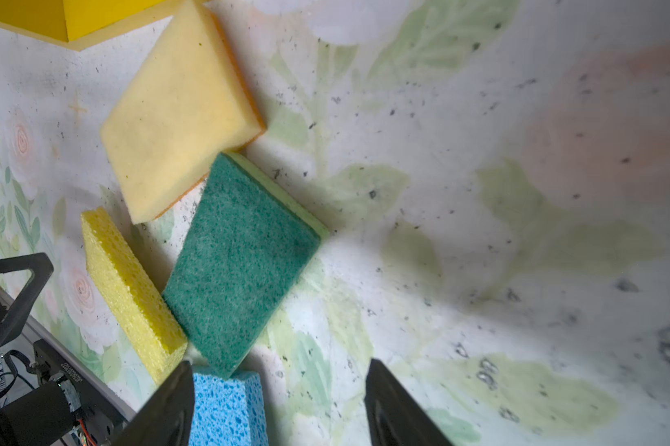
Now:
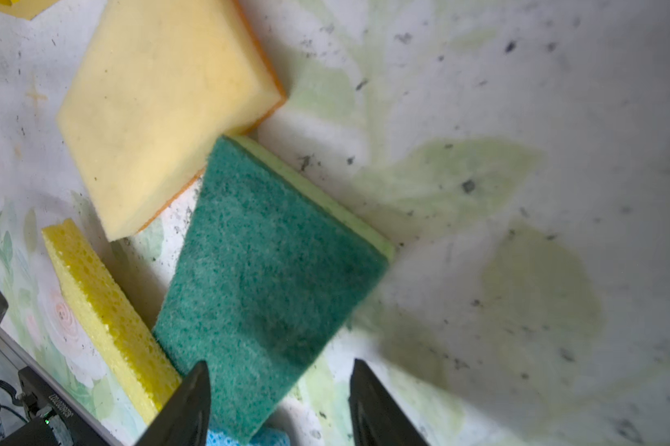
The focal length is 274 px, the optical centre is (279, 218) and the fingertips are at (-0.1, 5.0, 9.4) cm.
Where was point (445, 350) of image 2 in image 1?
[362, 303]
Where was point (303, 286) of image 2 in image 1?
[269, 255]
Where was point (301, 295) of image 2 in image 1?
[267, 261]
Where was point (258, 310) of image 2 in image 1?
[240, 273]
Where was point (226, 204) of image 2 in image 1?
[221, 199]
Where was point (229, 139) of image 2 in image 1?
[226, 155]
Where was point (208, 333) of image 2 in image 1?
[204, 292]
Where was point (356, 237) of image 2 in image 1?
[301, 222]
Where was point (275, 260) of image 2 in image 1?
[251, 237]
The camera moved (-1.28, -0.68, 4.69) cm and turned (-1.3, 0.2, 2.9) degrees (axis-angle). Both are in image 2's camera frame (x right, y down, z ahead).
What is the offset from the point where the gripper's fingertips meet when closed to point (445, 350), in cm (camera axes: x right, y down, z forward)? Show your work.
In image 1: (362, 303)
Lens distortion: small
Without the rotation = (362, 303) rotated by (1.3, -0.2, -2.9) degrees = (364, 292)
Parallax in x = 364 - 445 = -81 px
Pixels from centre = 364 - 279 = 85 px
Depth = (focal length × move right - pixels from centre × move ahead) / parallax = (274 × (-1.28) - 85 × 4.69) / (-81) = (-350.72 - 398.65) / (-81) = -749.37 / (-81) = 9.3 cm
Right of the camera ≈ 5.6 cm
Down from the camera ≈ 4.2 cm
Offset = (right, down, depth) - fingertips = (5.6, 4.2, 9.3) - (-0.1, 5.0, 9.4) = (5.7, -0.8, -0.1) cm
Between the fingers? no
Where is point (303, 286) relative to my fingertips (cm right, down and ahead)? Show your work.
In image 1: (269, 255)
Lens distortion: small
Without the rotation = (269, 255) rotated by (1.3, -0.2, -2.9) degrees = (270, 249)
Parallax in y = 249 - 286 = -37 px
Pixels from centre = 249 - 218 = 31 px
Depth = (focal length × move down - pixels from centre × move ahead) / parallax = (274 × (-0.68) - 31 × 4.69) / (-37) = (-186.32 - 145.39) / (-37) = -331.71 / (-37) = 9.0 cm
Right of the camera = (x - centre x) × depth / focal length = (303 - 279) × 9.0 / 274 = 0.8 cm
Down from the camera = (y - centre y) × depth / focal length = (286 - 218) × 9.0 / 274 = 2.2 cm
Offset = (right, down, depth) - fingertips = (0.8, 2.2, 9.0) - (-0.1, 5.0, 9.4) = (0.9, -2.8, -0.4) cm
Between the fingers? no
